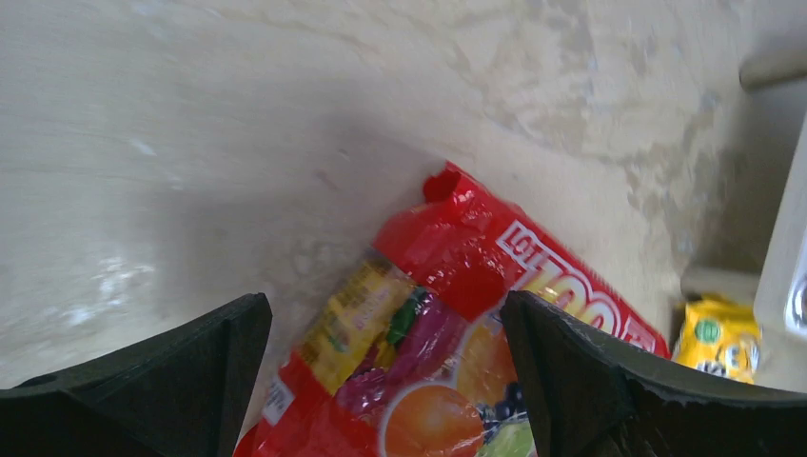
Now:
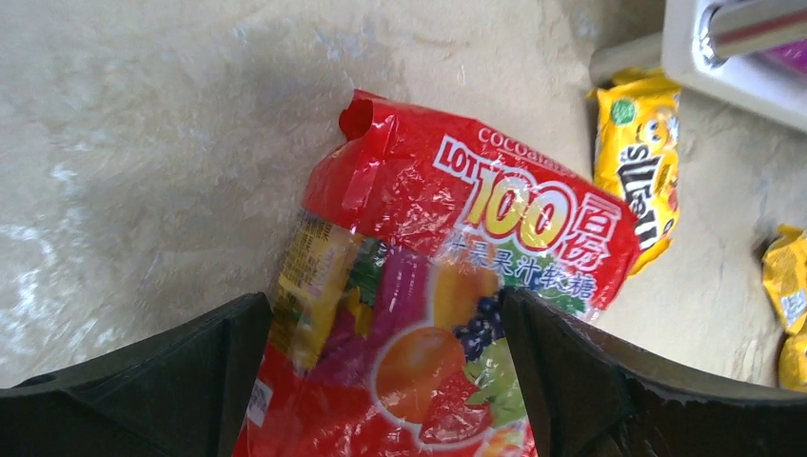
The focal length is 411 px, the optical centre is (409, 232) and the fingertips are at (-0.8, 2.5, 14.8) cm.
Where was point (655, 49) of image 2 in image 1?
[748, 289]
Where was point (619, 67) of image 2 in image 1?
[710, 288]
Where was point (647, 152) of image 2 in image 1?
[724, 372]
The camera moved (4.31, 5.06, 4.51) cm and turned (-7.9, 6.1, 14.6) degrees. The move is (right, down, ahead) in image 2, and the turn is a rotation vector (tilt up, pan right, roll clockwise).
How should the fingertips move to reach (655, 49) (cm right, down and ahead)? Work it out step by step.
Match in image 1: (748, 289)
Lens distortion: small
With the camera's turn undone = (748, 289) rotated by (7.9, -6.1, -14.6) degrees = (678, 155)
Disparity in y = 155 - 49 = 106 px
Pixels from centre = 155 - 232 = -77 px
Depth = (focal length * move down - pixels from centre * move ahead) / disparity = (411 * 5.06 - (-77) * 4.51) / 106 = (2079.66 - (-347.27)) / 106 = 2426.93 / 106 = 22.9 cm
Right of the camera ~ 13.9 cm
Down from the camera ~ -10.3 cm
From the fingertips = (right, down, depth) - fingertips = (13.9, -10.3, 22.9) - (-0.8, 2.5, 14.8) = (14.7, -12.8, 8.1) cm
Between the fingers? no
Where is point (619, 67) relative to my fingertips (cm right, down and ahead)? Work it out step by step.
Match in image 1: (710, 288)
Lens distortion: small
With the camera's turn undone = (710, 288) rotated by (7.9, -6.1, -14.6) degrees = (646, 163)
Disparity in y = 163 - 67 = 96 px
Pixels from centre = 163 - 232 = -69 px
Depth = (focal length * move down - pixels from centre * move ahead) / disparity = (411 * 5.06 - (-69) * 4.51) / 96 = (2079.66 - (-311.19)) / 96 = 2390.85 / 96 = 24.9 cm
Right of the camera ~ 12.9 cm
Down from the camera ~ -10.1 cm
From the fingertips = (right, down, depth) - fingertips = (12.9, -10.1, 24.9) - (-0.8, 2.5, 14.8) = (13.7, -12.6, 10.1) cm
Between the fingers? no
